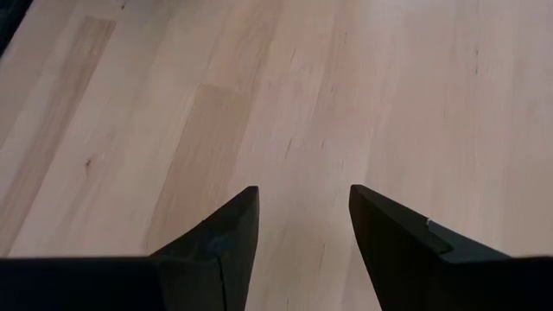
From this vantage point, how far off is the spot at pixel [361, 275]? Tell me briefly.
The camera sees the spot at pixel [361, 275] at a depth of 7.2 in.
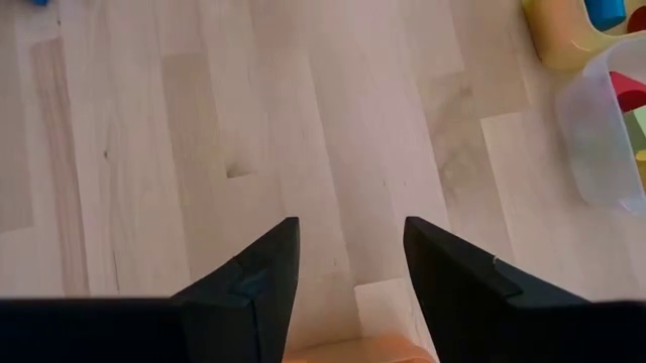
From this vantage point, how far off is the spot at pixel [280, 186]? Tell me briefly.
The camera sees the spot at pixel [280, 186] at a depth of 11.7 in.
